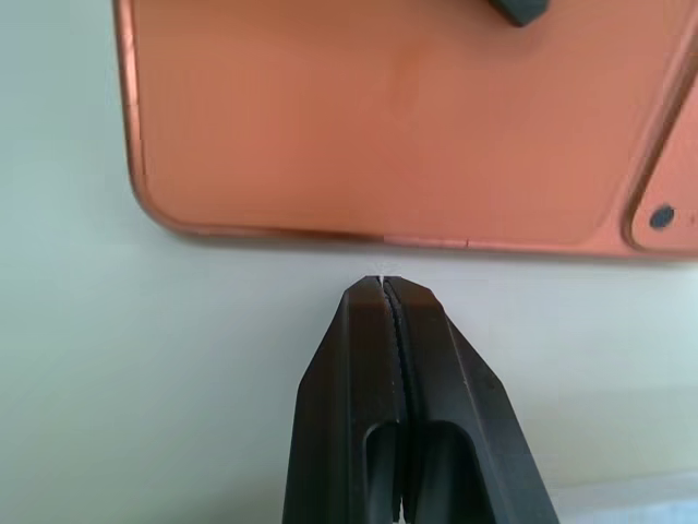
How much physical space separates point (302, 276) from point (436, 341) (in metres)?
0.04

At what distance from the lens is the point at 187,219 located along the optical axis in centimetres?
9.0

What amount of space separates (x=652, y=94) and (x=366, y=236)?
8.1 cm

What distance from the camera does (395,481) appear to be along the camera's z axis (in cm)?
6.2

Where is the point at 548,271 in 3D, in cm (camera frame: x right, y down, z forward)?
(5.4, 0.3, 11.3)

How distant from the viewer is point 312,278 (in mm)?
99

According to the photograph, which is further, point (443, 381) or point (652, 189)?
point (652, 189)

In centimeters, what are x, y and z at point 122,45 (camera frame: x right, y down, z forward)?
(-4.0, -4.0, 7.8)

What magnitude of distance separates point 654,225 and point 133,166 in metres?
0.13

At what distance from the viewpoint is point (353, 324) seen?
0.07m

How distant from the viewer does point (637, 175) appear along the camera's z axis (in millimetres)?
112

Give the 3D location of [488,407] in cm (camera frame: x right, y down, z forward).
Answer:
(2.1, 2.1, 6.2)

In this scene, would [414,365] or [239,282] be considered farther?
[239,282]

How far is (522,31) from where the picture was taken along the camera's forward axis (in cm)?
9.3

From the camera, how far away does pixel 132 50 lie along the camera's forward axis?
0.257 ft

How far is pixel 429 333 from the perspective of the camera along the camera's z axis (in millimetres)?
71

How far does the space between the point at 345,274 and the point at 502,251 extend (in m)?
0.04

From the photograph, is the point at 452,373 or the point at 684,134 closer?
the point at 452,373

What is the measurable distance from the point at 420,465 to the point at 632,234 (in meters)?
0.09

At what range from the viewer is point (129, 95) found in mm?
81

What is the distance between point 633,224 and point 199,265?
110mm
